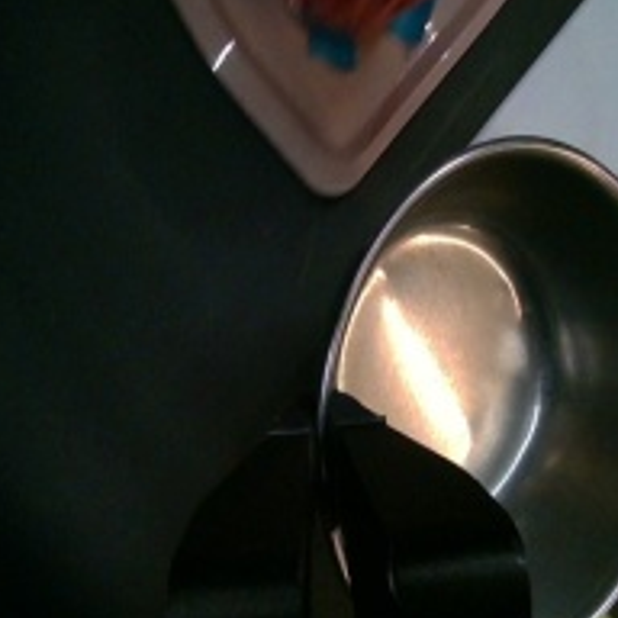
Q: How far is point (313, 117) from where the picture was taken? (in m) Roughly is fine.
A: Roughly 0.22 meters
Q: Along the viewing direction, how far away is point (410, 69)? (in m) Roughly is fine.
A: Roughly 0.23 meters
Q: I want to know how far point (513, 127) is from point (201, 20). (in m) Roughly is fine.
A: Roughly 0.15 meters
Q: i need the depth for point (14, 259)
(in m) Roughly is fine.
A: Roughly 0.21 meters
Q: What's the depth to point (201, 20)? (in m) Roughly is fine.
A: Roughly 0.21 meters
Q: Estimate the true distance between point (82, 474) and point (14, 259). (in m) Roughly is fine.
A: Roughly 0.08 meters
Q: What is the true 3D distance from point (410, 69) to point (313, 117)? (in m) Roughly is fine.
A: Roughly 0.05 meters
